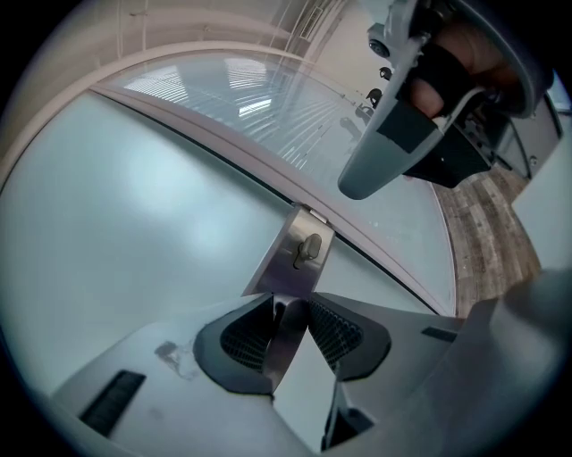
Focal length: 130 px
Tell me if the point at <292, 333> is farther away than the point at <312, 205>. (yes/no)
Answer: No
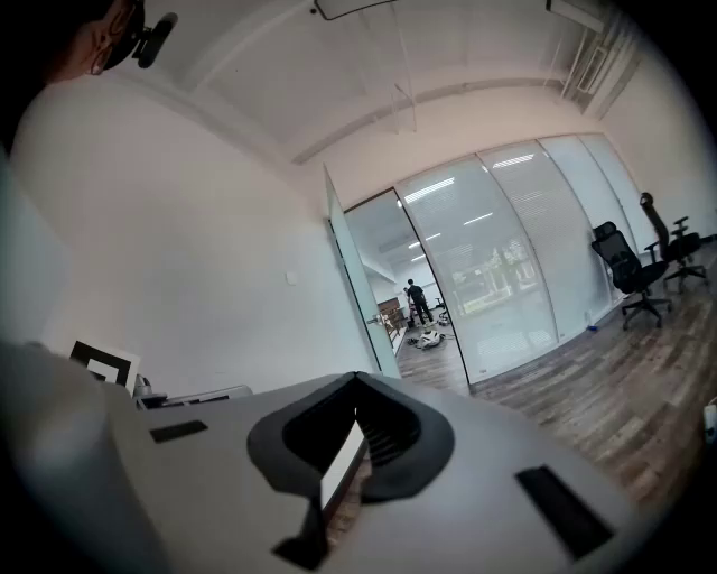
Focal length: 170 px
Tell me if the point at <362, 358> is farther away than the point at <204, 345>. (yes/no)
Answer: Yes
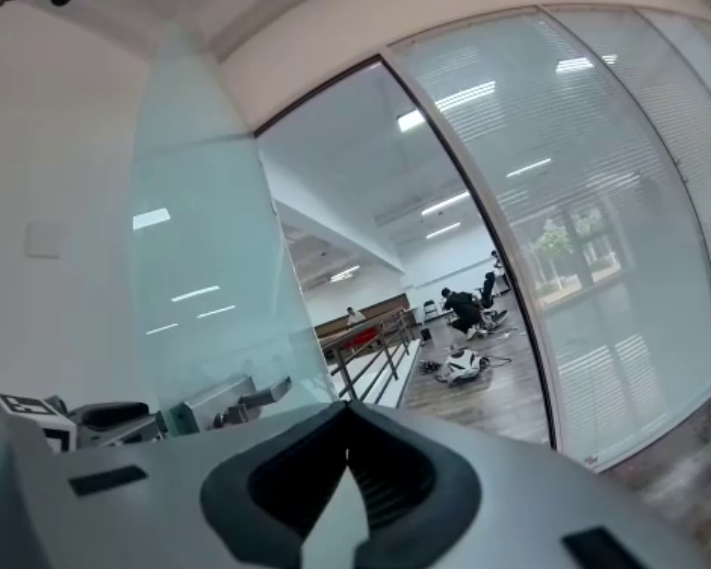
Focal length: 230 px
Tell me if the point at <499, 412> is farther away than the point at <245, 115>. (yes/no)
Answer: Yes
